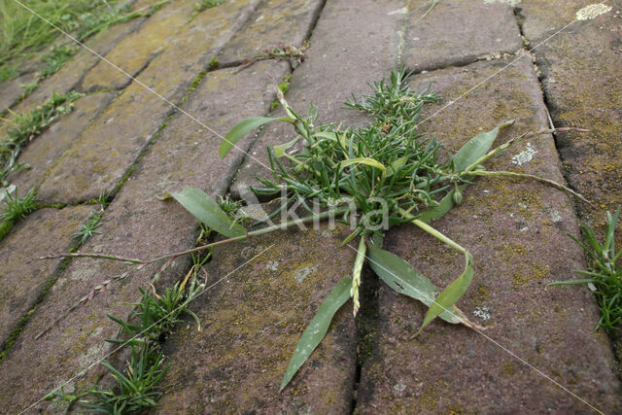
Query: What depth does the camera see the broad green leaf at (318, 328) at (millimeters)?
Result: 236 millimeters
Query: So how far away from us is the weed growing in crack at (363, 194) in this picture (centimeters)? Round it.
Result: 27 centimeters
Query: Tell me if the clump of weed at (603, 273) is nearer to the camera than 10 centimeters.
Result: no
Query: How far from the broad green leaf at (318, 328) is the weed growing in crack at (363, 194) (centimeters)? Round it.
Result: 7 centimeters
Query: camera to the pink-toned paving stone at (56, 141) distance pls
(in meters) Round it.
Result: 0.43 meters
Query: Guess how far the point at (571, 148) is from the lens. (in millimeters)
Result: 278 millimeters
